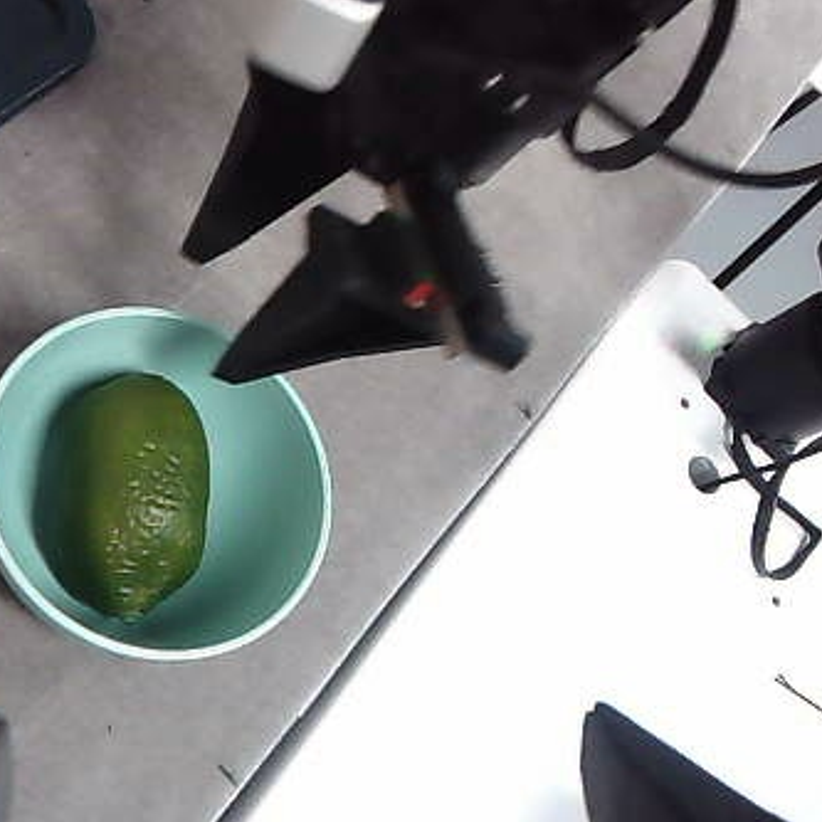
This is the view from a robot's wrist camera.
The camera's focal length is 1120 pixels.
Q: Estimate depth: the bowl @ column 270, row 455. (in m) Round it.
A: 0.41 m from the camera.
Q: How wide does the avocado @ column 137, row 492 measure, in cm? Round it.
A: 6 cm or so.
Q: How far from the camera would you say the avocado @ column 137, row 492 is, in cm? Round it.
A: Depth: 37 cm.
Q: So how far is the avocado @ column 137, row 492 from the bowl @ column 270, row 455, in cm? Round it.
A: Best guess: 6 cm.
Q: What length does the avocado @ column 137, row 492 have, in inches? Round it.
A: That's around 3 in.
